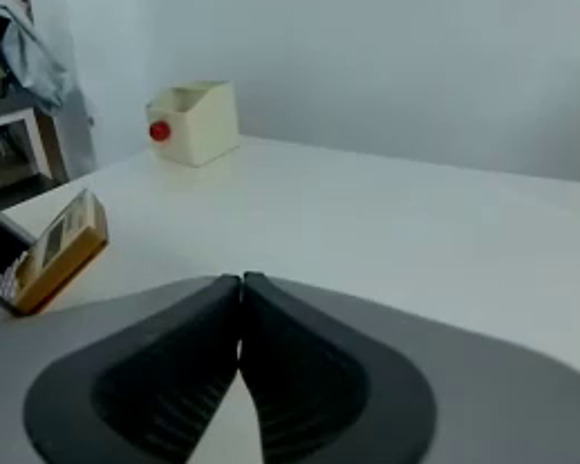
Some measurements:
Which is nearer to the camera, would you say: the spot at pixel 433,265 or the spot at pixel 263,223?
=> the spot at pixel 433,265
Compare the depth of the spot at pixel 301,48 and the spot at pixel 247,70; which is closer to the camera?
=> the spot at pixel 301,48
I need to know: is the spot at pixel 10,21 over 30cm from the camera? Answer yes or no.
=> yes
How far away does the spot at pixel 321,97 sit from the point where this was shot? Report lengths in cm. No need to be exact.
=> 58cm
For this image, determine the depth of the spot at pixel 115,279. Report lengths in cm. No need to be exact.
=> 31cm
